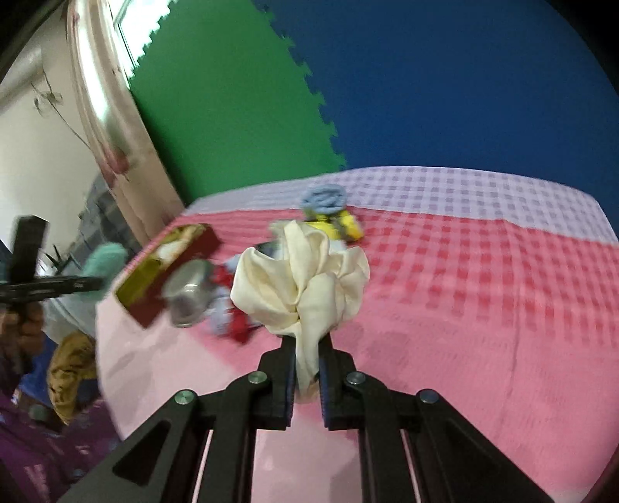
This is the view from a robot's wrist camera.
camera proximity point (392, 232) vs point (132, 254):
point (392, 232)
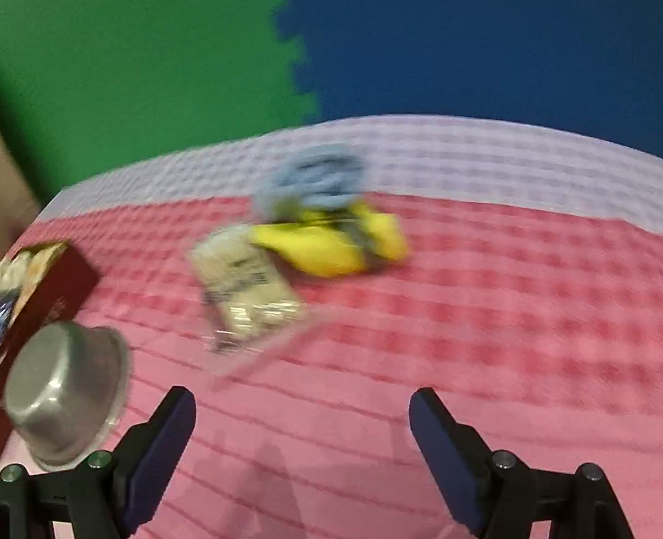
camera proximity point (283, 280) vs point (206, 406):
point (206, 406)
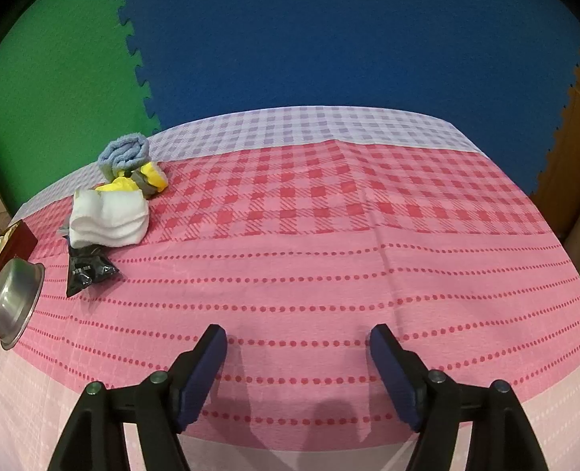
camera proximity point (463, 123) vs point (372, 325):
point (372, 325)
